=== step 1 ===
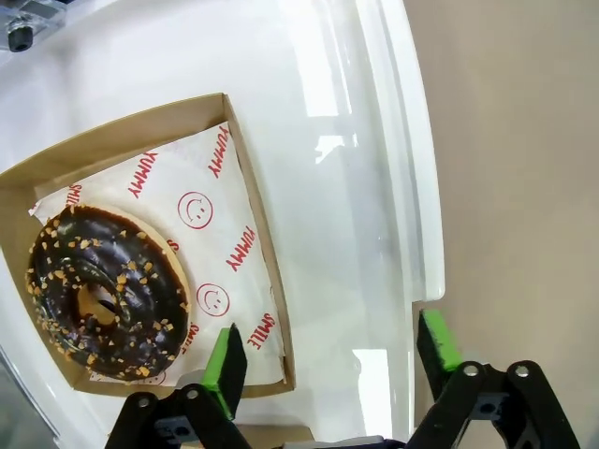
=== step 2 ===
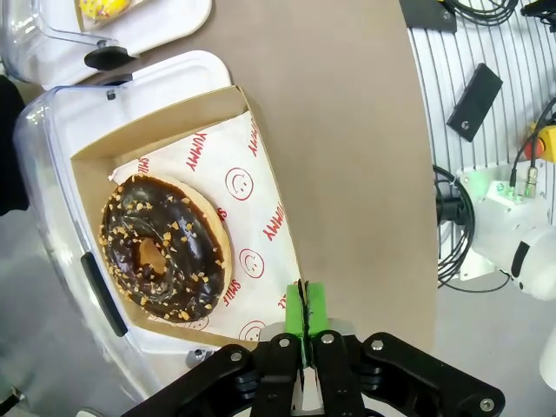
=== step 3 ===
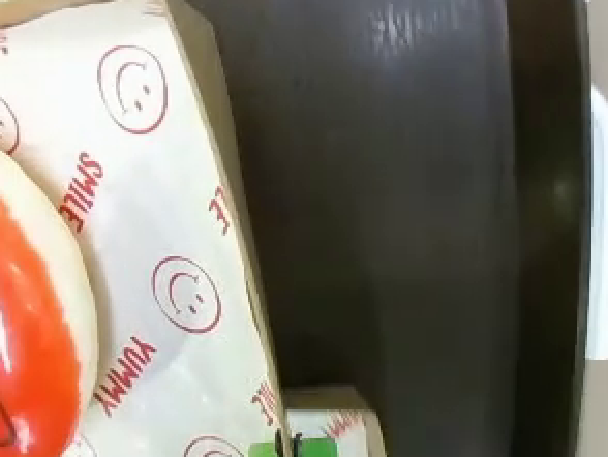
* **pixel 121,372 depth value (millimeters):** 166
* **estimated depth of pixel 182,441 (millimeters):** 169
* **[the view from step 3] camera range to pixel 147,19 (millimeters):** 138
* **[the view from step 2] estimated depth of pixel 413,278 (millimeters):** 457
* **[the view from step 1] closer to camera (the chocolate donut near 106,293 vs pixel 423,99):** pixel 423,99
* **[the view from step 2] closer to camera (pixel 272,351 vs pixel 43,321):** pixel 272,351
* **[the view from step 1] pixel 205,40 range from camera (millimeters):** 129
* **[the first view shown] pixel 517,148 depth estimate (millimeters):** 148
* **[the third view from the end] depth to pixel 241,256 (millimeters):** 158
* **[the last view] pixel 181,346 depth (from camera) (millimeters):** 159
